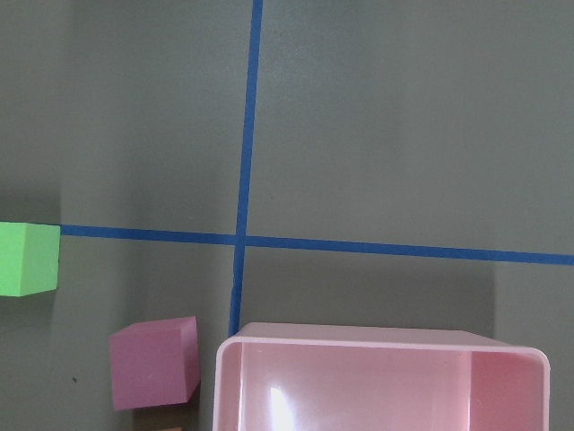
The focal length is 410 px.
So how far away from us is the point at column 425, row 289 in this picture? Close to 41.5 centimeters.
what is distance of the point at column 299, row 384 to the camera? Close to 40.3 centimeters.
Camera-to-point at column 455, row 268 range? It's 41.7 centimeters away.
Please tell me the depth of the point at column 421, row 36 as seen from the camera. About 42.8 centimeters.
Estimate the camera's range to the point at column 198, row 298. Maybe 40.6 centimeters.
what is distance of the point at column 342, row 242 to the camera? Looks like 41.5 centimeters.
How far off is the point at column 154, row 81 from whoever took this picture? Estimated at 41.6 centimeters.
